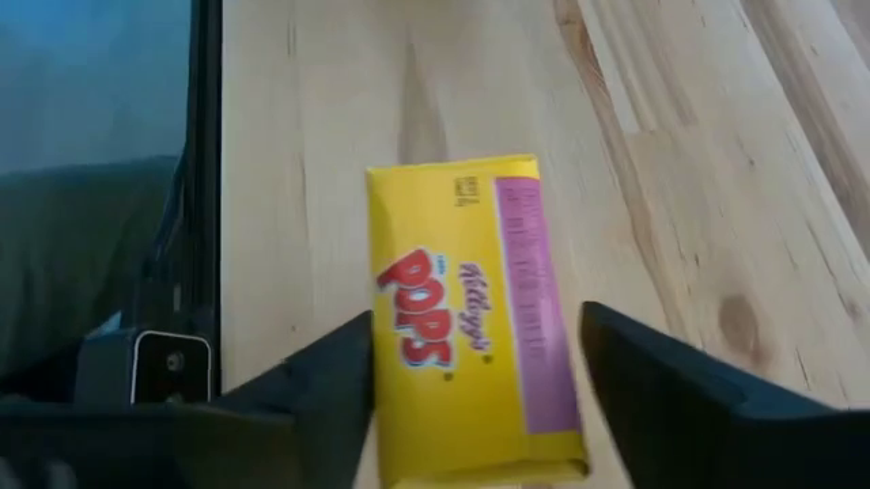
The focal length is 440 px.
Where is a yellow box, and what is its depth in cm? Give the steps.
Pixel: (476, 398)
Edges: (374, 333), (560, 316)
Size in the image = √((560 - 374)² + (333 - 316)²) = 187 px
Actual size ≈ 3.7 cm
Depth = focal length · actual size / size in the image = 440 · 3.7 / 187 = 8.7 cm
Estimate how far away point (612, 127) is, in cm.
23.9
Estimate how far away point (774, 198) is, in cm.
21.7
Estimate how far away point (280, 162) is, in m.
0.259
